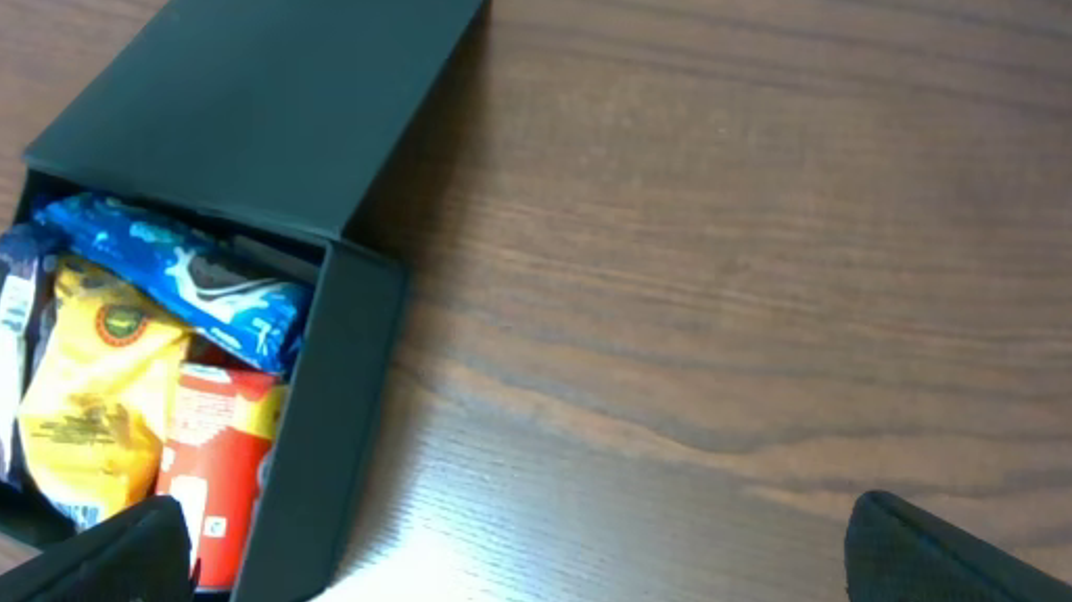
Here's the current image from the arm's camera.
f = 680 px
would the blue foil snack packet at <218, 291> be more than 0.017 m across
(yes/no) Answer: yes
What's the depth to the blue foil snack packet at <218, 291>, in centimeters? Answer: about 30.8 cm
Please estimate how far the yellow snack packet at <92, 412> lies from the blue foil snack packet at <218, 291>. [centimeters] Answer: about 10.1 cm
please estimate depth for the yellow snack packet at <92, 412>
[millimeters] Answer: about 337 mm
